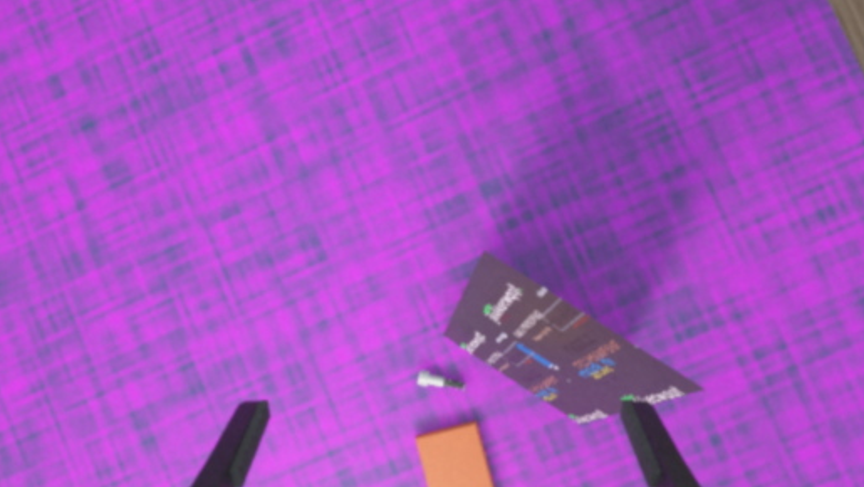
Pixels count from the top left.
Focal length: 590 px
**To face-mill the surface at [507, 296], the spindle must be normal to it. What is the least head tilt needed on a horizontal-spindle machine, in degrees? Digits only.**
21

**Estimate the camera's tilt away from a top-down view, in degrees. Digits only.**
8

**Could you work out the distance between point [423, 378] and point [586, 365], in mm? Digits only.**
81

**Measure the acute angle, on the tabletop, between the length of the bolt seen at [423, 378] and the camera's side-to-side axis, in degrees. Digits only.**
11

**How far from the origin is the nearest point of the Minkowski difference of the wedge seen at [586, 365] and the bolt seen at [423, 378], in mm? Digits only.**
11

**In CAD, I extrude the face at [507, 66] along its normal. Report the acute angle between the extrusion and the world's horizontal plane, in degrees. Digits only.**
90

